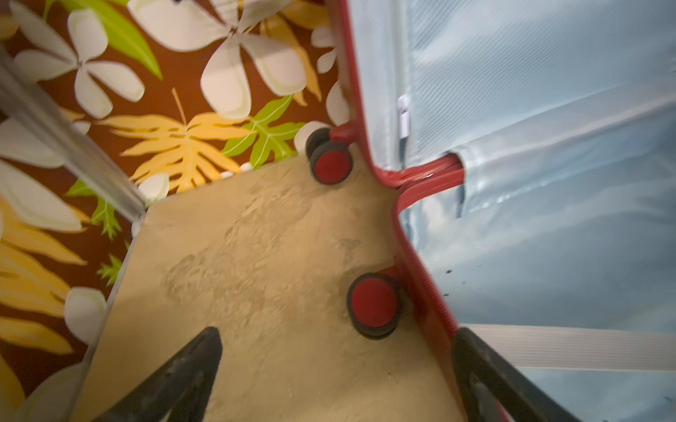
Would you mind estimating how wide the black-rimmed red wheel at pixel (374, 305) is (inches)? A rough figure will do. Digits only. 2
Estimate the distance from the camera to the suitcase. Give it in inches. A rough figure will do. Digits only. 9
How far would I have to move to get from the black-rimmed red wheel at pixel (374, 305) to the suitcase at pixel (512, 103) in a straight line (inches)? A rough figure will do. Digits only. 9
